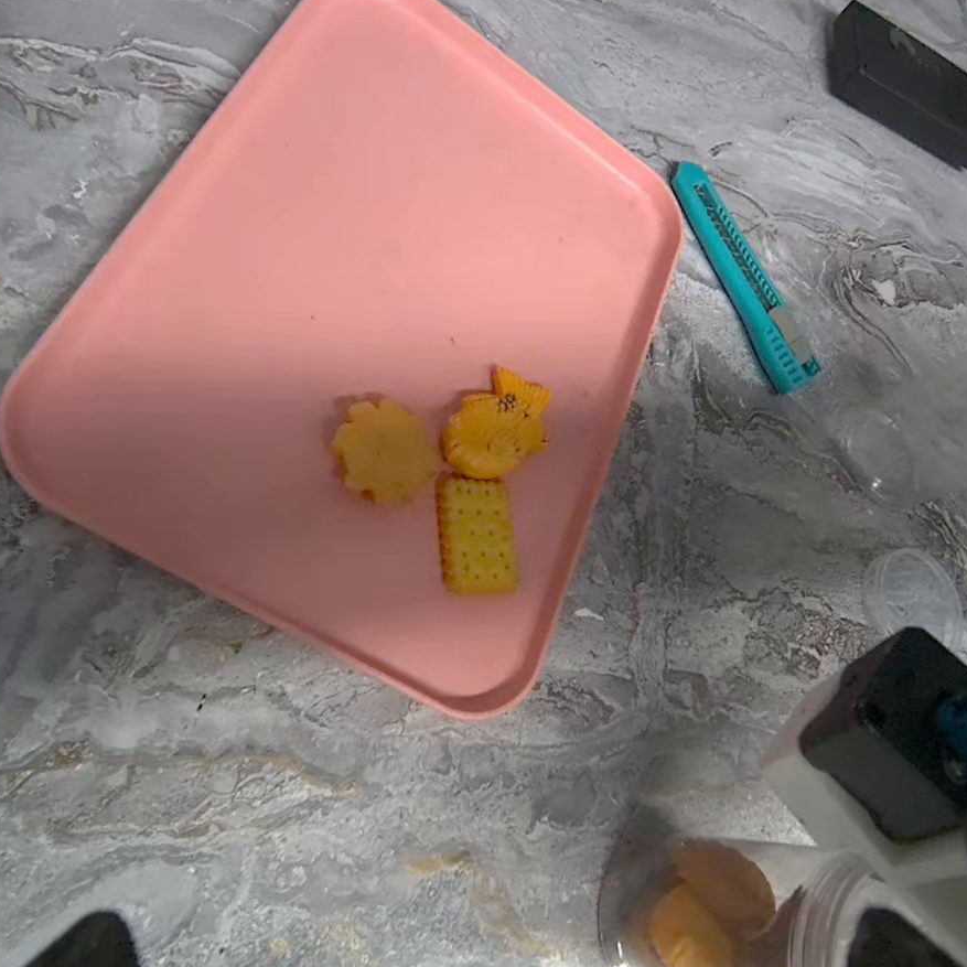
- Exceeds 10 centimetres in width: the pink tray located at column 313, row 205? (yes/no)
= Yes
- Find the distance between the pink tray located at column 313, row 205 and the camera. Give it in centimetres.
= 33.2
